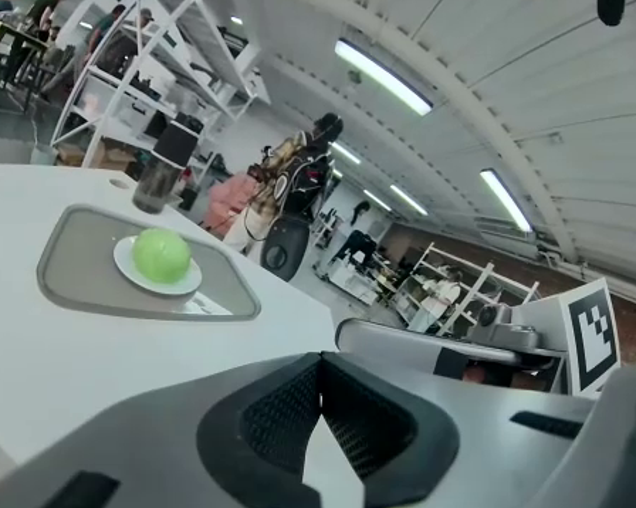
> Looking at this photo, is the surface at <351, 97> or the surface at <450, 81> farther from where the picture was taken? Tell me briefly.
The surface at <351, 97> is farther.
> Depth to the vegetable at <162, 256>, please. Tell me briefly.
Estimated at 28 cm.
> Tell me the distance from the viewpoint to the surface at <494, 179>. Tell me briefly.
Its depth is about 203 cm.
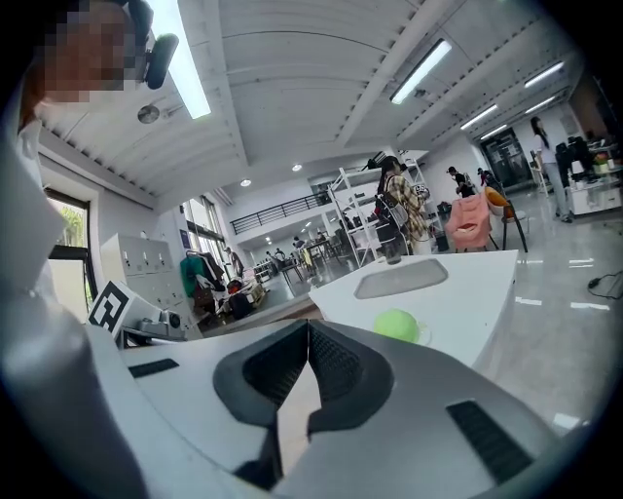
> Looking at this photo, is the tray at <401, 279> or the vegetable at <397, 325> farther from where the picture was taken? Tell me briefly.
The tray is farther.
> Depth to the surface at <386, 308>, please. Tell me briefly.
Estimated at 41 cm.
> Tell me the distance from the viewpoint to the surface at <185, 172>. Tell me briefly.
Its depth is about 185 cm.
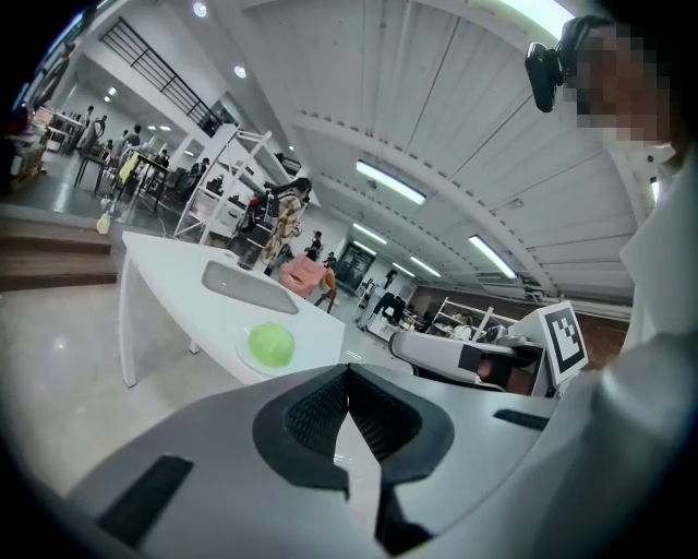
> Looking at this photo, is the vegetable at <271, 345> or the surface at <369, 221> farther from where the picture was taken? Tell me briefly.
The surface at <369, 221> is farther.
> Depth to the tray at <250, 287>, please. Tell me briefly.
Estimated at 58 cm.
> Tell me the distance from the viewpoint to the surface at <329, 274>. Tell me briefly.
Its depth is about 279 cm.
